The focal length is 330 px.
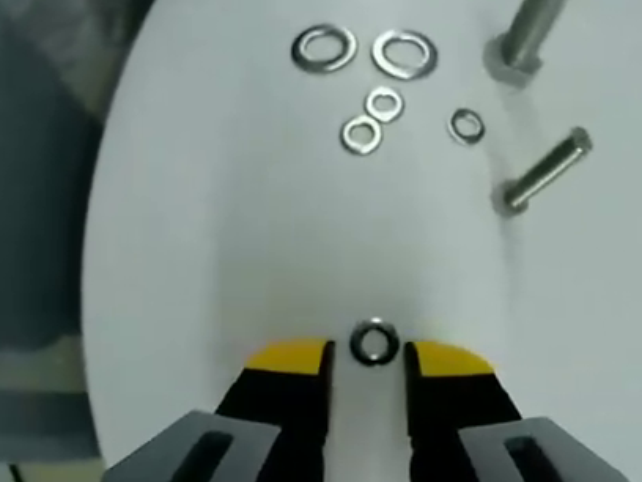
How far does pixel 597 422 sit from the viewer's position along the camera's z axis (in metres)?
0.101

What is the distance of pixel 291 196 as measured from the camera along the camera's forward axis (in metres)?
0.140

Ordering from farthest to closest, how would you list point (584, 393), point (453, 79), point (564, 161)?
point (453, 79), point (584, 393), point (564, 161)

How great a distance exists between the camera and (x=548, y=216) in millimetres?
124

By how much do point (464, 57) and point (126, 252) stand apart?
200 mm

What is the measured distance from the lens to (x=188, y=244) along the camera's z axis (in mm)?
142

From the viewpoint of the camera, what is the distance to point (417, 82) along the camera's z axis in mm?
144

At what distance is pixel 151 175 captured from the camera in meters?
0.152

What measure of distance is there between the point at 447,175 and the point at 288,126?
0.246ft

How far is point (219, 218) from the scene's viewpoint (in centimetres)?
14.2

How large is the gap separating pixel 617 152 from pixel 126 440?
0.985 ft

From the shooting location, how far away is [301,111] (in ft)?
0.485

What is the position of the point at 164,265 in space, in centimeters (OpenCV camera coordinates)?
(-7.2, 1.3, 14.1)

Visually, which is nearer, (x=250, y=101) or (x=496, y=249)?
(x=496, y=249)

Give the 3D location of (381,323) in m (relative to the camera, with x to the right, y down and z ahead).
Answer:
(0.023, 0.032, 0.125)

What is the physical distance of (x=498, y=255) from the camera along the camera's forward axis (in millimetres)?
124

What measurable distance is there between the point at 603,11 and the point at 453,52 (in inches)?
6.62

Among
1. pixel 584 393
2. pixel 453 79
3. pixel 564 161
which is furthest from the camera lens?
pixel 453 79

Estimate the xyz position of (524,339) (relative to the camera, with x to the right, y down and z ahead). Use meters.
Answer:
(0.082, 0.044, 0.116)

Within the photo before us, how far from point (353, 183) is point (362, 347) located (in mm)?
67

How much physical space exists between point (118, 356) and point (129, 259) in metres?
0.049

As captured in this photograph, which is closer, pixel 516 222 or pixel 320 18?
pixel 516 222

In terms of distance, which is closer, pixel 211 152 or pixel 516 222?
pixel 516 222
